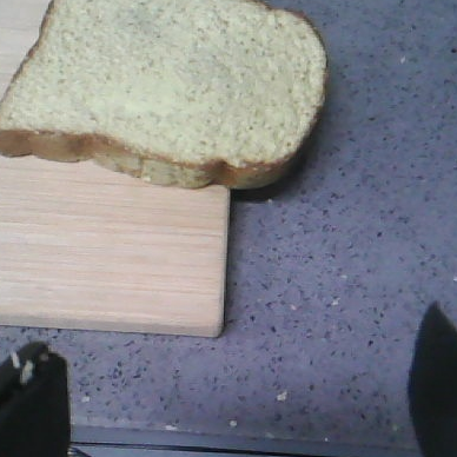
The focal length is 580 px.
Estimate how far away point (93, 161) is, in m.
0.270
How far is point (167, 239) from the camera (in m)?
0.252
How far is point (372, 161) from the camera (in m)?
0.294
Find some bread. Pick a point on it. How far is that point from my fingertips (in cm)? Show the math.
Where the fingertips would meet: at (238, 379), depth ≈ 11.7 cm
Bread: at (163, 75), depth ≈ 27.4 cm
Forward = object depth - fingertip depth = 27.4 - 11.7 = 15.7 cm
Right of the fingertips ≈ -3.2 cm
Down from the fingertips ≈ -10.0 cm
Total distance = √(forward² + right² + down²) = √(15.7² + (-3.2)² + (-10.0)²) = 18.9 cm
